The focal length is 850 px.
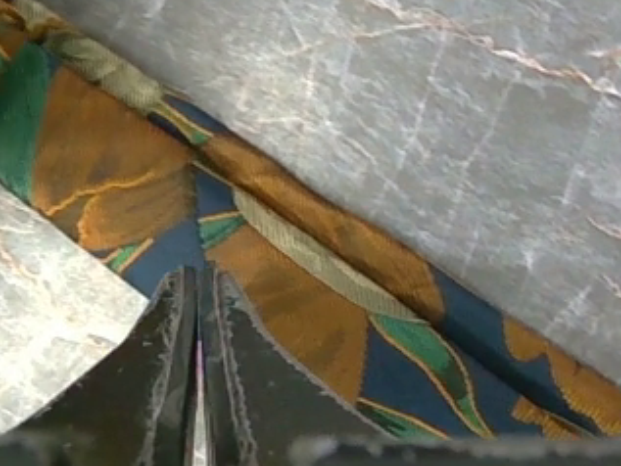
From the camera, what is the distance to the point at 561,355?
0.173 m

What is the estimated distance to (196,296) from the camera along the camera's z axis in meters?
0.129

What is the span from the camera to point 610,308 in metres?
0.174

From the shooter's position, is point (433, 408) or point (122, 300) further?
point (122, 300)

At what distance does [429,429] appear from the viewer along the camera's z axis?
0.166 meters

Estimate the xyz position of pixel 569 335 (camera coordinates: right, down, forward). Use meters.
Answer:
(0.050, 0.020, 0.175)

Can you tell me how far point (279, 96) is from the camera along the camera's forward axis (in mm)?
183

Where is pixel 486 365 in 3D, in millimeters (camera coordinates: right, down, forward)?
(33, 25, 170)

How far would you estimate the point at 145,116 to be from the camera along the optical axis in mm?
181

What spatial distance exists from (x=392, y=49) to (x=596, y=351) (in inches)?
2.86

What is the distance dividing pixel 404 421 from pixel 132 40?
101 mm

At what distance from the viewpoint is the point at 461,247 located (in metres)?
0.178

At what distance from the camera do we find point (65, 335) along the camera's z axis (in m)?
0.190

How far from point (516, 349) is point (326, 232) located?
0.043 meters

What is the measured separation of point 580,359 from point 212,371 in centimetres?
10.0

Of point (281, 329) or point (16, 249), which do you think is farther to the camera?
point (16, 249)

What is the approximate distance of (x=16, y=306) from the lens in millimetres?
192

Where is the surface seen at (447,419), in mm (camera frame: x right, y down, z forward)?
(25, 35, 166)

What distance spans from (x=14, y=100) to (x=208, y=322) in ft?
0.290

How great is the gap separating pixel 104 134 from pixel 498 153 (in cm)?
8.2
